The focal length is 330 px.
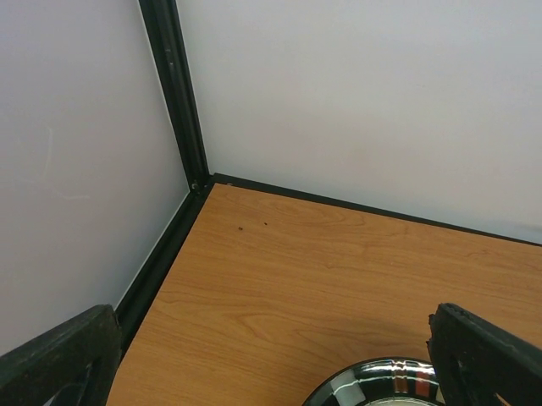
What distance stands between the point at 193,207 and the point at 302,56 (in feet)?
0.977

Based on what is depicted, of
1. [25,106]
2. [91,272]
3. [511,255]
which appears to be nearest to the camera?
[25,106]

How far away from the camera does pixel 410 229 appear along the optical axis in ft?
1.529

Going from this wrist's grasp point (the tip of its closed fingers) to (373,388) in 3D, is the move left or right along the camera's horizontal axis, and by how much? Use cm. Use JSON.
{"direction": "right", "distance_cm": 9.1}

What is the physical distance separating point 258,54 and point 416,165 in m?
0.246

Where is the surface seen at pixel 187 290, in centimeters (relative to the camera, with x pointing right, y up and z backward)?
(-9.9, -10.7, -40.8)

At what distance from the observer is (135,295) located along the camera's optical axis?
0.443 metres

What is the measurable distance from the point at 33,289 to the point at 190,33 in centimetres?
32.4

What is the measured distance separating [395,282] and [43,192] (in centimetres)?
39.5

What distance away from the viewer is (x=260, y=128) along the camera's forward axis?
0.471 metres

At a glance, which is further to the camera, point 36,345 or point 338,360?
point 338,360

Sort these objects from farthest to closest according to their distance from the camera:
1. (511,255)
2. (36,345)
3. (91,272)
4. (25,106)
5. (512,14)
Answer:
(511,255) > (91,272) > (512,14) > (25,106) > (36,345)

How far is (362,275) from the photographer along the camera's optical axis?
42.0 cm

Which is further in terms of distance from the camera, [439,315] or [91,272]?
[91,272]

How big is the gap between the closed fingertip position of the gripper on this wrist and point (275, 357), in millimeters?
291

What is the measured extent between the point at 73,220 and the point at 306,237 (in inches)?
11.14

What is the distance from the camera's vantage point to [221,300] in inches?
15.69

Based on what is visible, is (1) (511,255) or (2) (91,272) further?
(1) (511,255)

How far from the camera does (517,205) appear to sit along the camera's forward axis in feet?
1.424

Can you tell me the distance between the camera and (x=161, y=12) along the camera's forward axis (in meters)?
0.361

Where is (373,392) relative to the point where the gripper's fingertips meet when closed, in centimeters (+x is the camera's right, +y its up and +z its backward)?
(9.2, -13.1, -19.4)

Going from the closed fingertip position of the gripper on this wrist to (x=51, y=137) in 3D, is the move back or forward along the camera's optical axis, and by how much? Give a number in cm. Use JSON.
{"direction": "forward", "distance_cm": 19.4}

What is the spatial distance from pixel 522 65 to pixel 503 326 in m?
0.281

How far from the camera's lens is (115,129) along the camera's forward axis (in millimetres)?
367

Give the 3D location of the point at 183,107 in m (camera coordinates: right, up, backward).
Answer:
(-0.117, 0.132, -0.454)

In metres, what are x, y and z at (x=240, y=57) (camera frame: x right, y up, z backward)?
(-0.033, 0.177, -0.399)

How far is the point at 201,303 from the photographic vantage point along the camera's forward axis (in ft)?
1.302
